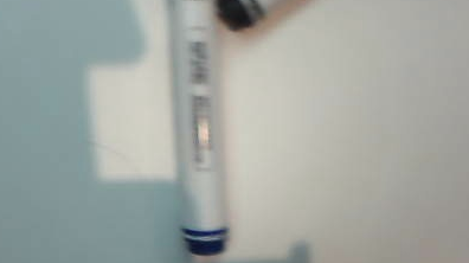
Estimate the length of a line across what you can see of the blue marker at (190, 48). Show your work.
Actual size ≈ 1.5 cm
Edge pixels: (170, 49), (214, 47)
Size in pixels = √((214 - 170)² + (49 - 47)²) = 44 px
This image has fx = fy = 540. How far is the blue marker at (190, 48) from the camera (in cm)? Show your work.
Distance from the camera = focal length × actual size / size in pixels = 540 × 1.5 / 44 = 18.4 cm
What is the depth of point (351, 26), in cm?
19.2
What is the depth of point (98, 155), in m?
0.18
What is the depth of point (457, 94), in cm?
19.8
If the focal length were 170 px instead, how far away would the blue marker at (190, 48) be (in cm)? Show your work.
Distance from the camera = focal length × actual size / size in pixels = 170 × 1.5 / 44 = 5.8 cm
